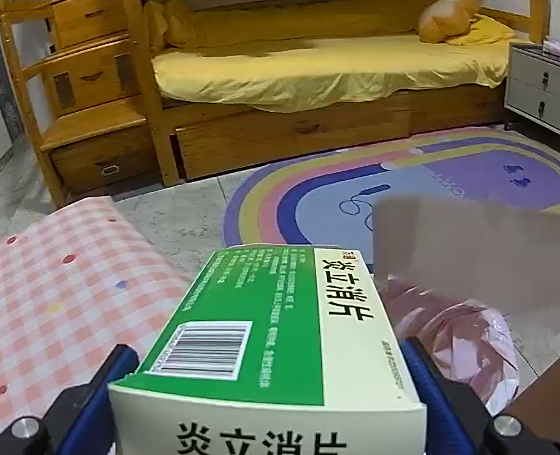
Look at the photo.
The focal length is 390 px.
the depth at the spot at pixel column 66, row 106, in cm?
~140.5 centimetres

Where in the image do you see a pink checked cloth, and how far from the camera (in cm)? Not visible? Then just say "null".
column 12, row 330, 28.1 centimetres

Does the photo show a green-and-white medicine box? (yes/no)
yes

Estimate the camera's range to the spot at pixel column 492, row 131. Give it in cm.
~158.3 centimetres

